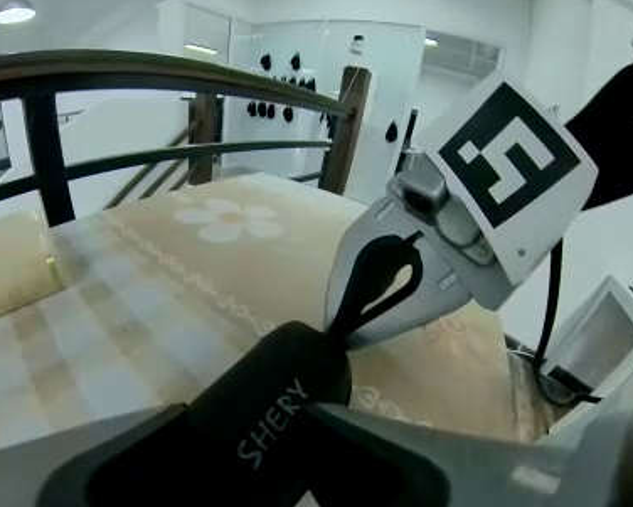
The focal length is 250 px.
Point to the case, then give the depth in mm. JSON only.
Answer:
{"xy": [246, 435], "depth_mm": 82}

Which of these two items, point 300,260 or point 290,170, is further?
point 290,170

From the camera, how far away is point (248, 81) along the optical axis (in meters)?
0.66

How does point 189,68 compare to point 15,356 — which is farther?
point 189,68

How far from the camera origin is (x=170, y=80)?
0.46 m

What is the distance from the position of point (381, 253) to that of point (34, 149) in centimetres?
55.5

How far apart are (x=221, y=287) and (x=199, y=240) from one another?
10.5 centimetres

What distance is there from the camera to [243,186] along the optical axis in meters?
0.55

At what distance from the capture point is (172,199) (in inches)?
16.02

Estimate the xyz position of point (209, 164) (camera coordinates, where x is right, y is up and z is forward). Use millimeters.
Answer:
(-1012, 916, 2312)

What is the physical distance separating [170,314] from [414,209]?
20.2 centimetres

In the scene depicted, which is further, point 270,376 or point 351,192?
point 351,192

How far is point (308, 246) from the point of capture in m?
0.36

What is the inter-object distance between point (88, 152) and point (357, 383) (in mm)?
2184

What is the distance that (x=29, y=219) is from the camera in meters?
0.17

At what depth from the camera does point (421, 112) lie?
3850 mm

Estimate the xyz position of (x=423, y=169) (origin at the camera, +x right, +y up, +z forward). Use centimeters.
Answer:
(6.1, 4.7, 14.3)

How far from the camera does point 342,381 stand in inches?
5.02
